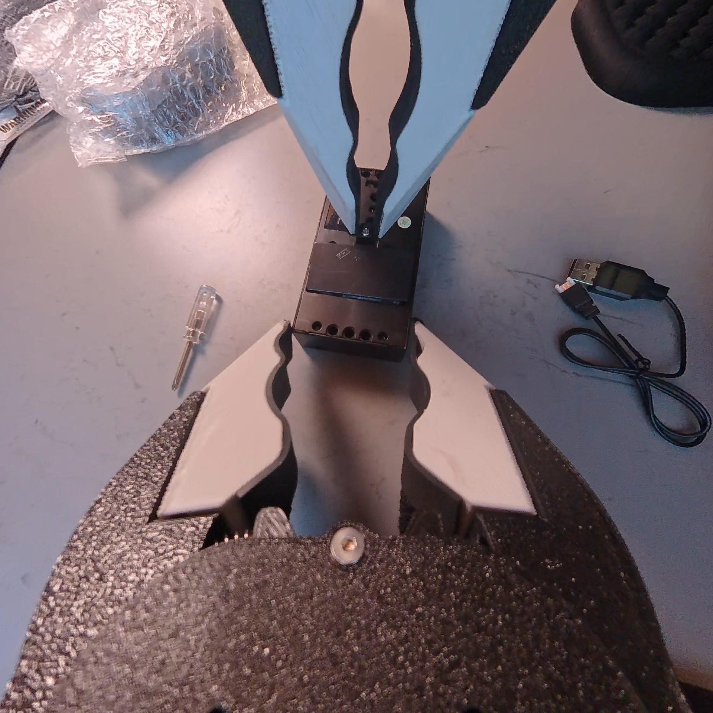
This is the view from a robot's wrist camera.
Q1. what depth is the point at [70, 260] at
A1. About 18.7cm from the camera.

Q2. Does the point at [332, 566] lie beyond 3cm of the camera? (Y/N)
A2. Y

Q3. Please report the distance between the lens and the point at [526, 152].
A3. Close to 20.0cm.

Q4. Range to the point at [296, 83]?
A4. The camera is 9.0cm from the point at [296, 83].

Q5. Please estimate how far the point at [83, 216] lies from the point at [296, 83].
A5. ~19.2cm

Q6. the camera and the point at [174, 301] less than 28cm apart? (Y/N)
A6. Y

